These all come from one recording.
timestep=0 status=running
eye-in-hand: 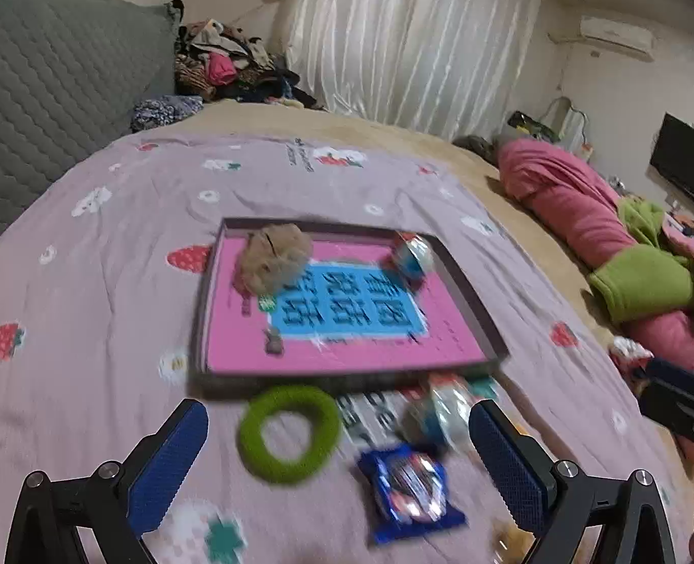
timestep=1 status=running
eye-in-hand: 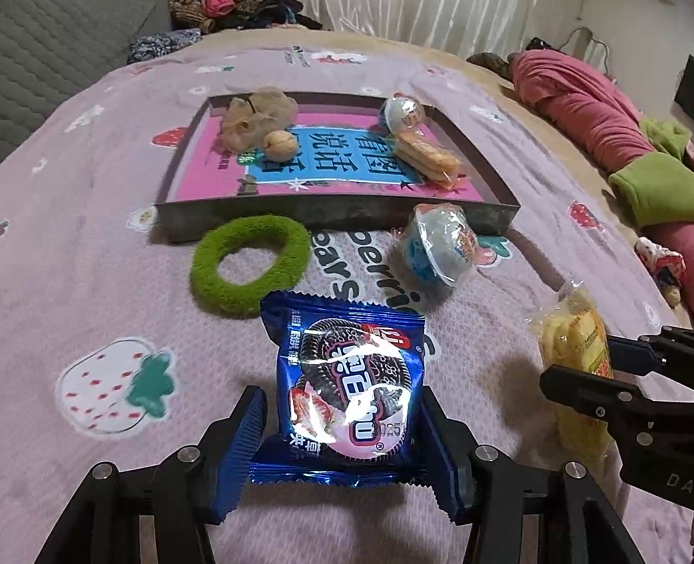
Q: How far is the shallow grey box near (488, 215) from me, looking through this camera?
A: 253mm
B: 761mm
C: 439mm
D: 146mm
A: A
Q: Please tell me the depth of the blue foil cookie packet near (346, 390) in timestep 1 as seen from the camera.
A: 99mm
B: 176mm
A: A
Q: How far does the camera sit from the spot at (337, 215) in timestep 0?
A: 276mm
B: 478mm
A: B
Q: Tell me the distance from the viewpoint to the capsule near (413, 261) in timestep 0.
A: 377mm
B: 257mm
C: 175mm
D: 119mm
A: A
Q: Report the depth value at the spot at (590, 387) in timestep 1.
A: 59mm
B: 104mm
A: B
